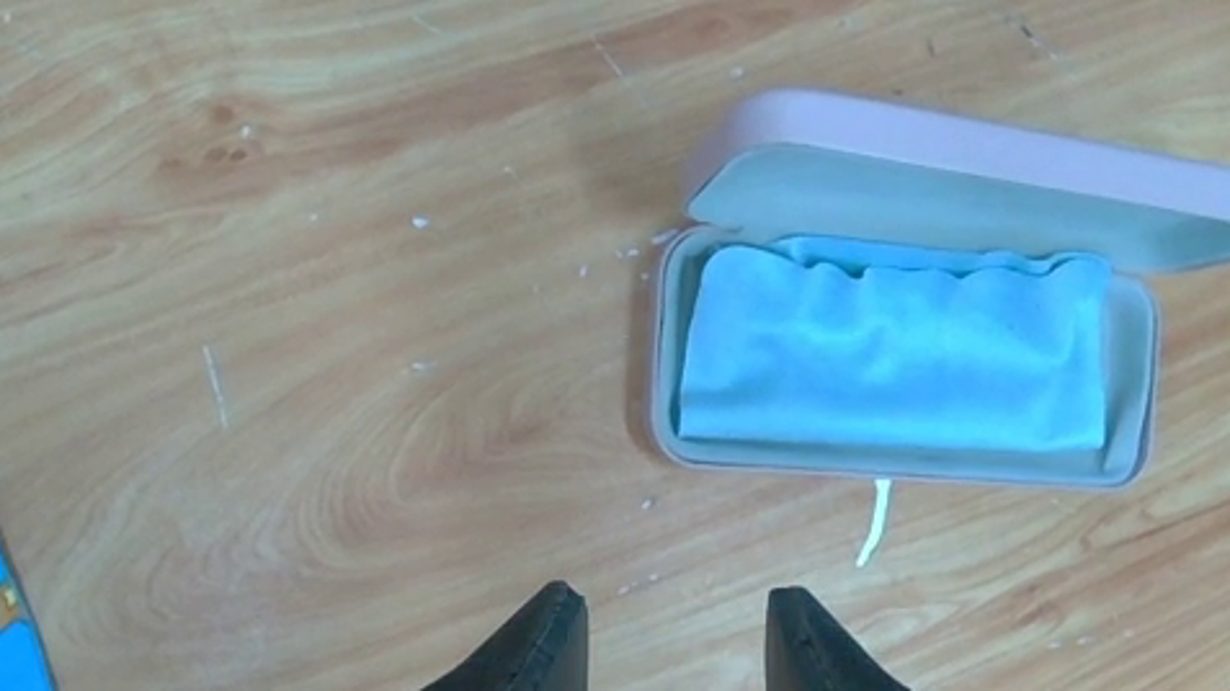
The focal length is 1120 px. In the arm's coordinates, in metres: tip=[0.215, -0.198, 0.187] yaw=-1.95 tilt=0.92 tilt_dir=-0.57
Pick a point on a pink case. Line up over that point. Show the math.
Pink case: pixel (821, 163)
Spot straight below the gripper: (528, 536)
Error right in the picture ~ 0.058 m
Error up in the picture ~ 0.091 m
Picture right, in the arm's axes = (cos(yaw), sin(yaw)) = (cos(-1.95), sin(-1.95)) = (-0.370, -0.929)
Picture up, in the arm's axes = (-sin(yaw), cos(yaw)) = (0.929, -0.370)
Move = error right * picture right + error up * picture up = 0.058 * (-0.370, -0.929) + 0.091 * (0.929, -0.370) = (0.063, -0.088) m
Target = tip + move = (0.215, -0.198) + (0.063, -0.088) = (0.278, -0.286) m
Distance to move = sqrt(0.063**2 + (-0.088)**2) = 0.108 m
Lined up already (within 0.02 m)? 0.108 >= 0.02, so no
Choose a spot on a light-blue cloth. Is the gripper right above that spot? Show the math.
Light-blue cloth: pixel (896, 357)
Spot straight below the gripper: (528, 536)
Error right in the picture ~ 0.106 m
Error up in the picture ~ 0.055 m
Picture right, in the arm's axes = (cos(yaw), sin(yaw)) = (cos(-1.95), sin(-1.95)) = (-0.370, -0.929)
Picture up, in the arm's axes = (-sin(yaw), cos(yaw)) = (0.929, -0.370)
Move = error right * picture right + error up * picture up = 0.106 * (-0.370, -0.929) + 0.055 * (0.929, -0.370) = (0.012, -0.119) m
Target = tip + move = (0.215, -0.198) + (0.012, -0.119) = (0.227, -0.317) m
Distance to move = sqrt(0.012**2 + (-0.119)**2) = 0.120 m
Lined up (within 0.02 m)? 0.120 >= 0.02, so no
